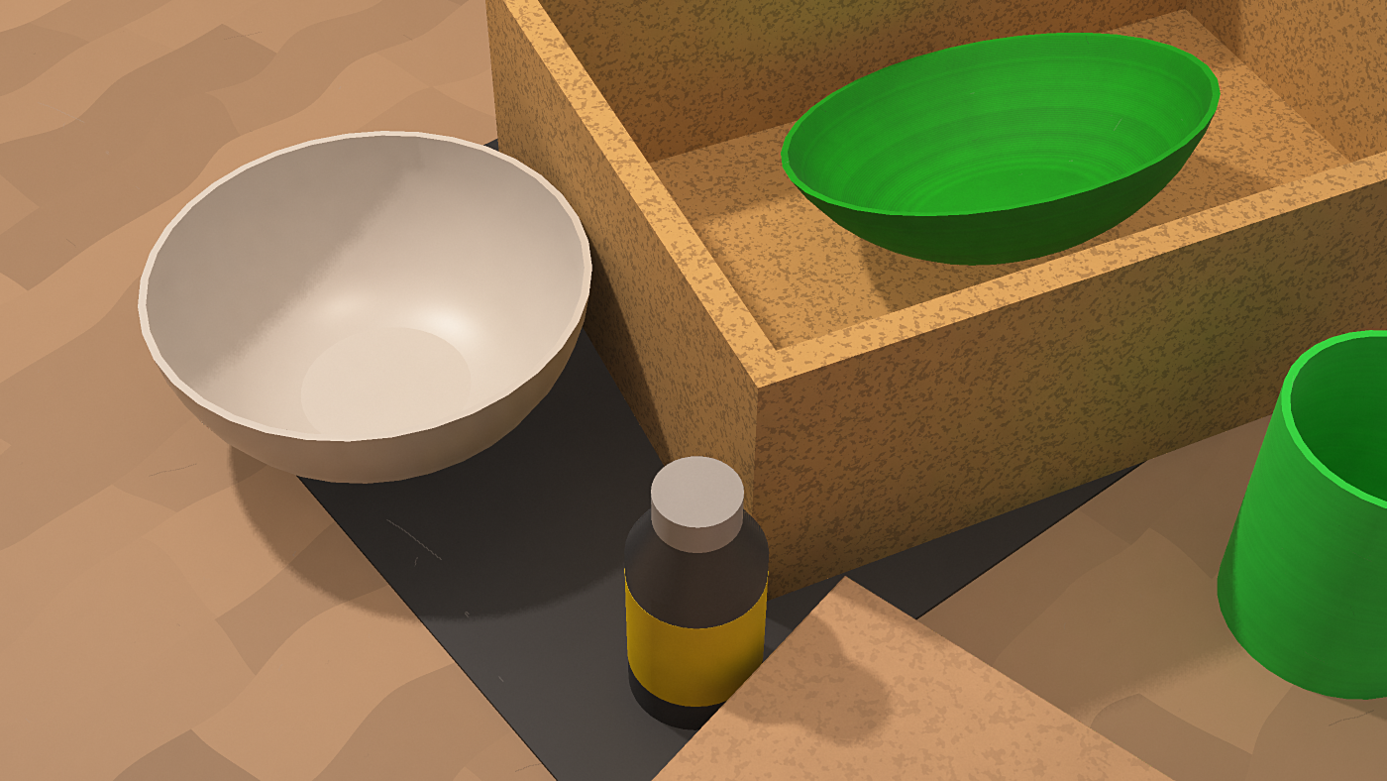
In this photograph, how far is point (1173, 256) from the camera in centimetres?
65.6

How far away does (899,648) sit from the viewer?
64.1 centimetres

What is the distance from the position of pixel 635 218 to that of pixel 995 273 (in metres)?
0.208

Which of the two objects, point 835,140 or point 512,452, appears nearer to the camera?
point 512,452

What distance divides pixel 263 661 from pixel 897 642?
0.230 meters

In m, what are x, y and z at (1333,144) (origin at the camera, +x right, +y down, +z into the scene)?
(0.301, -0.116, 0.876)

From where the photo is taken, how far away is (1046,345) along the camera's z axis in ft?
2.165

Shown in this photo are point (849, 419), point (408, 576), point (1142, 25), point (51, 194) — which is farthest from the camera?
point (1142, 25)

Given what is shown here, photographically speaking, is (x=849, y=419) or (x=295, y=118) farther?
(x=295, y=118)

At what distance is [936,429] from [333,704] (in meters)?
0.237

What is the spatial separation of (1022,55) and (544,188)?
9.42 inches

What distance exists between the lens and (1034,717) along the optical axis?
623 mm

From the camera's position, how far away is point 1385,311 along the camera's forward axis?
74.5 centimetres

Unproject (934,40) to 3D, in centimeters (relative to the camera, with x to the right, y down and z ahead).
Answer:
(11.5, -16.8, 88.9)

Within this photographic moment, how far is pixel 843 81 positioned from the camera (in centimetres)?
88.2

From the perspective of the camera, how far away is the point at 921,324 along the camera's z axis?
0.627 metres

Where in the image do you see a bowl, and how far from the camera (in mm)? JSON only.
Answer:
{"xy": [368, 303], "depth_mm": 793}

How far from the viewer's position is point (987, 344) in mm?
644
